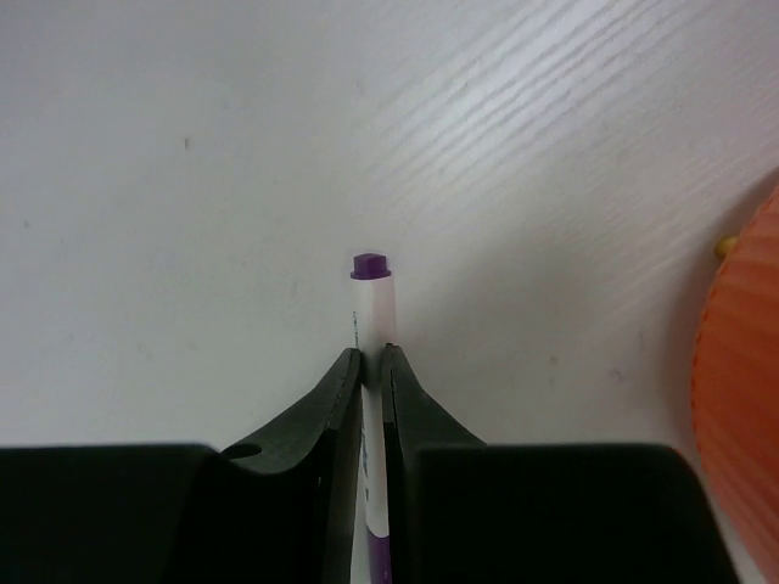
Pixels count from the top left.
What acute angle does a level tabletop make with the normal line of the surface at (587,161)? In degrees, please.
90 degrees.
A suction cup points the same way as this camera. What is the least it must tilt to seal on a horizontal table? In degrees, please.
16 degrees.
